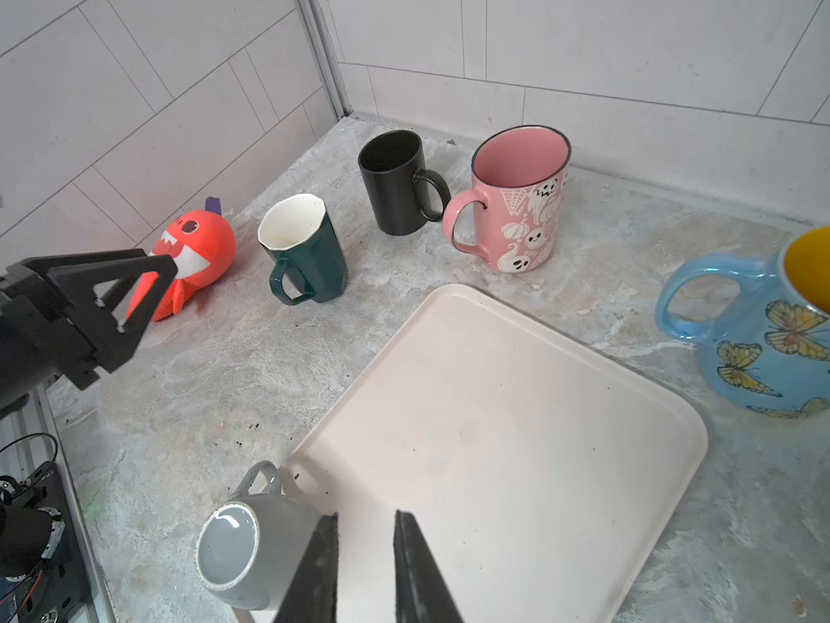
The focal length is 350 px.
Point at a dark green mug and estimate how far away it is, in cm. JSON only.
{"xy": [318, 281], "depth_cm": 43.7}
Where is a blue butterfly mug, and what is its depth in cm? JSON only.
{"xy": [779, 353], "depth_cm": 23.5}
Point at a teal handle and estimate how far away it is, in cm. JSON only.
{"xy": [284, 264], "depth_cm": 39.4}
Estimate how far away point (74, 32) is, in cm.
47.0
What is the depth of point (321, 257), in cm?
41.2
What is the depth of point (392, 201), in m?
0.459
